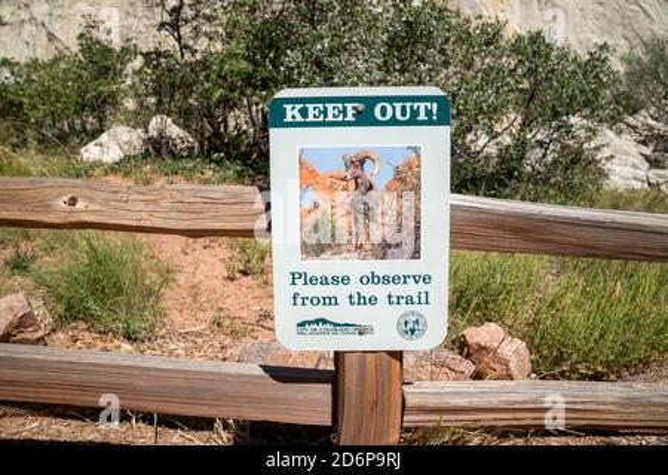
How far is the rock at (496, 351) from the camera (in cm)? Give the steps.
Edge pixels: (462, 351), (529, 351)
Physical size ≈ 32.5 cm
Size in the image = 529 - 462 = 67 px
Focal length ≈ 690 px
Distance = focal length · physical size / size in the image = 690 · 32.5 / 67 = 334.7 cm
